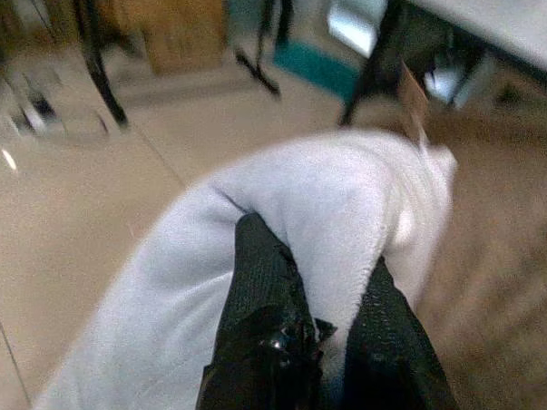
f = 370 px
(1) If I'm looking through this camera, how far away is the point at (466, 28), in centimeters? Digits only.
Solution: 49.2
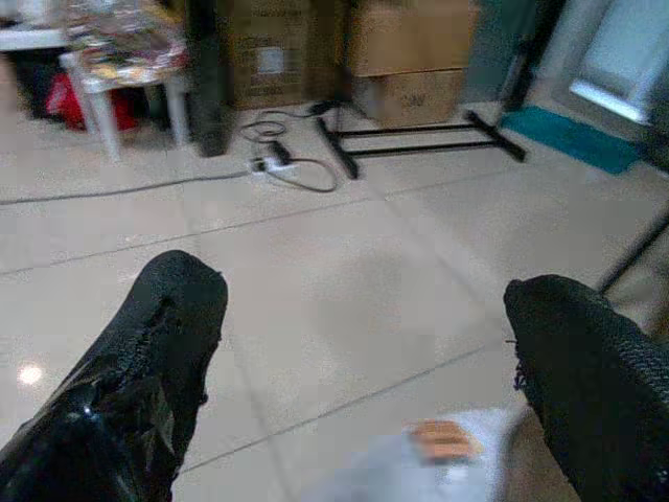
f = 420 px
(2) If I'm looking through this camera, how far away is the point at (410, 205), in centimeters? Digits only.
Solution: 120.8
